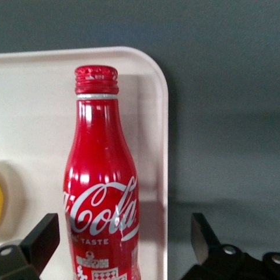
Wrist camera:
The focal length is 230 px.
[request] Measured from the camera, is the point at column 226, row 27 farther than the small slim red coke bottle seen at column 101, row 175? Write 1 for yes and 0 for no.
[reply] 1
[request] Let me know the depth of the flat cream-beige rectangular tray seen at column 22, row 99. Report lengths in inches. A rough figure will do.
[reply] 8 inches
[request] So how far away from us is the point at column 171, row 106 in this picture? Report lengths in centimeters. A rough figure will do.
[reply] 18 centimeters
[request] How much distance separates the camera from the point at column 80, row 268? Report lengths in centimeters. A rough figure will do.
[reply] 14 centimeters
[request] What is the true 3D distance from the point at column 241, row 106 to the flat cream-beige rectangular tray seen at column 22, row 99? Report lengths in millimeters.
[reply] 179 millimeters
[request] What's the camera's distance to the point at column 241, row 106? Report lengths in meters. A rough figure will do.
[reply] 0.17 meters
